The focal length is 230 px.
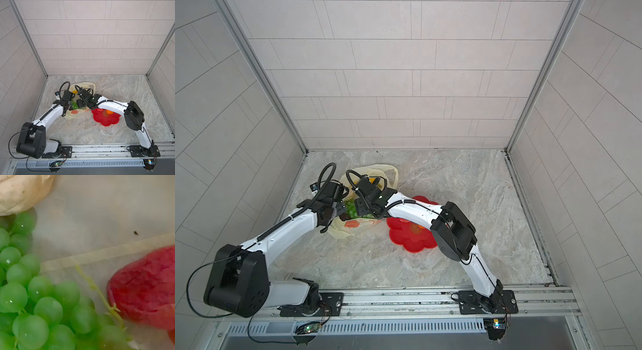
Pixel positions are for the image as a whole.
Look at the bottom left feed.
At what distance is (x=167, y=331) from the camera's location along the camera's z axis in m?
0.18

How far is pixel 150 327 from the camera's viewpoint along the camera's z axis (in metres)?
0.18

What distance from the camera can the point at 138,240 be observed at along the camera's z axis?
20.0 cm

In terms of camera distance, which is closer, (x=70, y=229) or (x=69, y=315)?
(x=69, y=315)

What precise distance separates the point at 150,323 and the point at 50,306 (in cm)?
6.7

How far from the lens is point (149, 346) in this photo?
0.596 ft

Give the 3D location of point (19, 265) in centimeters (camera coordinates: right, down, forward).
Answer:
(-5.0, 0.2, 15.7)

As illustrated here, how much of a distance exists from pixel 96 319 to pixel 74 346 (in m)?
0.02

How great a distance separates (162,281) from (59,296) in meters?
0.07

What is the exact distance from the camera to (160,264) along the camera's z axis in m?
0.16

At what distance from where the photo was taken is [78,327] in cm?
14.5

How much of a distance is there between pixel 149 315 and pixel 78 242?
0.08 meters

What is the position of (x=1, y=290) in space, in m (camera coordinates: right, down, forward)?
(-0.058, 0.017, 0.143)

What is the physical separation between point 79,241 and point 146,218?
0.06 metres

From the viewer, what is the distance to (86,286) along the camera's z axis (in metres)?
0.20

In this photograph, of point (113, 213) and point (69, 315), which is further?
point (113, 213)

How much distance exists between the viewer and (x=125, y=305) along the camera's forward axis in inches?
6.42

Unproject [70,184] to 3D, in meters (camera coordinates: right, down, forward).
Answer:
(-0.018, -0.068, 0.213)

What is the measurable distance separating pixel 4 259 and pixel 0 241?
16 millimetres

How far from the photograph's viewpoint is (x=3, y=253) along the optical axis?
168mm
